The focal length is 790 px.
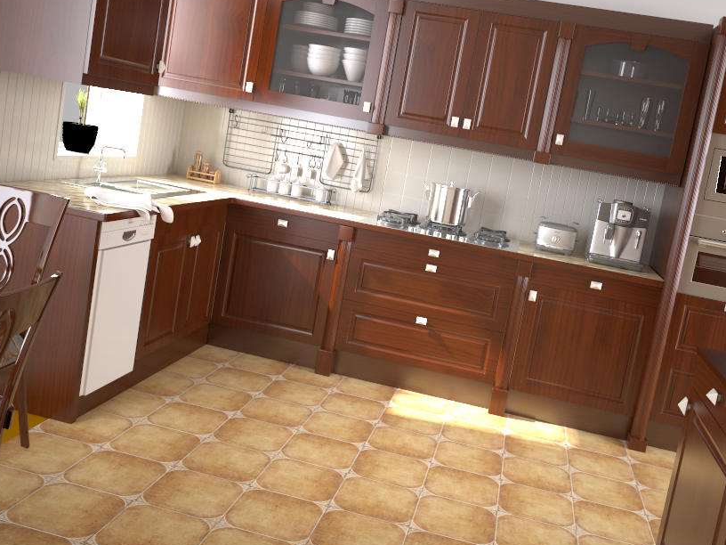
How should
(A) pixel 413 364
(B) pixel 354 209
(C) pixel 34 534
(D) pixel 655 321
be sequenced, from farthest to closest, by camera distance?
(B) pixel 354 209
(A) pixel 413 364
(D) pixel 655 321
(C) pixel 34 534

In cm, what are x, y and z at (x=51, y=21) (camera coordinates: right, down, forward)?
(-113, -91, 284)

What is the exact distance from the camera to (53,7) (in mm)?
2828

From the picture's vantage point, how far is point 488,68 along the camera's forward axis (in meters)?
3.84

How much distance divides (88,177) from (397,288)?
5.27 feet

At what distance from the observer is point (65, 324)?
9.76 ft

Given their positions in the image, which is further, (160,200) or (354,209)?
(354,209)

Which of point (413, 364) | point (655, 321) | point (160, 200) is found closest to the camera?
point (160, 200)

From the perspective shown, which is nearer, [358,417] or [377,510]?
[377,510]

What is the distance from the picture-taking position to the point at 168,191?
13.1 feet

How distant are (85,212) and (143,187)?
116 cm

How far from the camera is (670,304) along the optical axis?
3.63m

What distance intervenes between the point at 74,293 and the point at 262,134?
1.94m

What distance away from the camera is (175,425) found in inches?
125

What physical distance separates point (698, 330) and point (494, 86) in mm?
1523

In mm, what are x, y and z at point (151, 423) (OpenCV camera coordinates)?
(-828, 589, 3152)

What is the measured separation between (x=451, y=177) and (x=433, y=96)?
63cm

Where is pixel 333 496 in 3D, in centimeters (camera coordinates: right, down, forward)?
(-10, 78, 280)

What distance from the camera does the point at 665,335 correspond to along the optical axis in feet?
12.0

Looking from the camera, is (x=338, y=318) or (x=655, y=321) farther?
(x=338, y=318)

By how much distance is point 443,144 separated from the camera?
13.0ft

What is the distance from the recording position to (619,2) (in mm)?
4085

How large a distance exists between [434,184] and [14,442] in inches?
89.8
